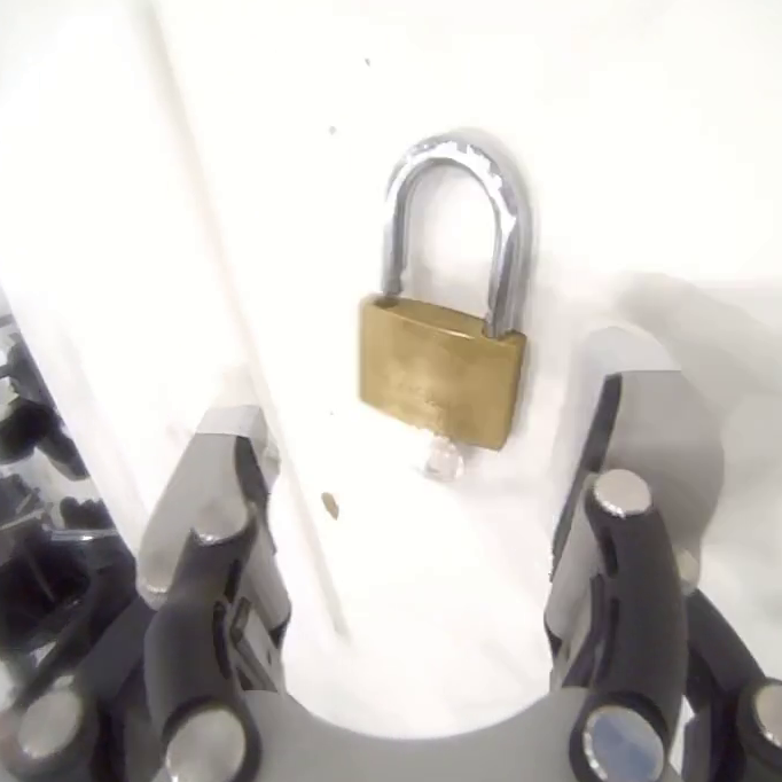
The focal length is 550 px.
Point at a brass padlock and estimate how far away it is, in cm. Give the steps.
Location: (439, 369)
Edges: (425, 428), (476, 144)
Span in pixels = sqrt((476 - 425)^2 + (428 - 144)^2) = 289 px
True span: about 7.3 cm
Distance = focal length * true span / span in pixels = 550 * 7.3 / 289 = 13.9 cm
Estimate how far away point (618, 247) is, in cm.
10.7
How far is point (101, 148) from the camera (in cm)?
22.6
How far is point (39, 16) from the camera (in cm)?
21.4
